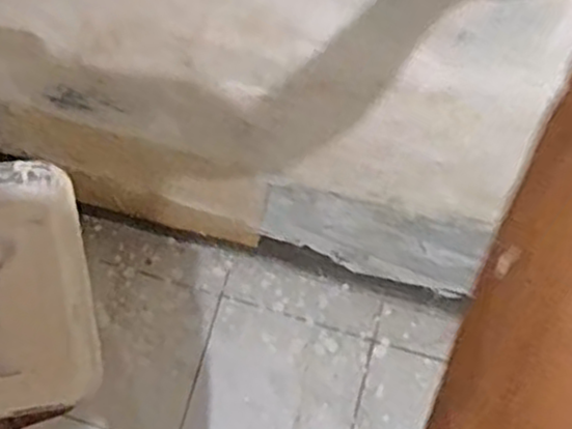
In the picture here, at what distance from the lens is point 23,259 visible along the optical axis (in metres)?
0.53

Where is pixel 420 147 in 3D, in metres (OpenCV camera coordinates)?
(0.141, -0.071, 0.845)

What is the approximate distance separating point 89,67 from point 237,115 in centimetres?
17.4

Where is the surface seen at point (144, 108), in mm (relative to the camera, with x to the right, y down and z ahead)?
(-170, -128, 920)

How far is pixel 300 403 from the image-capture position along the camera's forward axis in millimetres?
1398

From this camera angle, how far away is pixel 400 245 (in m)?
1.11

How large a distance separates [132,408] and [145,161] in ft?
1.65

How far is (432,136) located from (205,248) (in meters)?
0.71

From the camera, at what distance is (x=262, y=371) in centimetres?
140.2

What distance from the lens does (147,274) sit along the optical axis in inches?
55.82

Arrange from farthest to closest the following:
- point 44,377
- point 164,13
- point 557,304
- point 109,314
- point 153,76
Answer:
point 109,314 → point 153,76 → point 164,13 → point 44,377 → point 557,304

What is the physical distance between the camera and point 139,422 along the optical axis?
135.8 cm

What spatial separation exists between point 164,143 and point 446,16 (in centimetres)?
48.2

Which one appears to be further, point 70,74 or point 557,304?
point 70,74

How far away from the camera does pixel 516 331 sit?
388 millimetres

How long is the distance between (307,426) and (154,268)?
1.300 ft

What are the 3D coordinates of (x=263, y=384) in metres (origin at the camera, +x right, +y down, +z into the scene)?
(-0.043, 0.307, 1.398)

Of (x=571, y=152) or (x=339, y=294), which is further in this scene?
(x=339, y=294)

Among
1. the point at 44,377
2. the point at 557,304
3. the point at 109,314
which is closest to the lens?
the point at 557,304

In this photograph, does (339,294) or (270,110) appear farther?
(339,294)

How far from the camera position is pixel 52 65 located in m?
0.86

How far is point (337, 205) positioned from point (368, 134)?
0.25 m

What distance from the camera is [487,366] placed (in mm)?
395
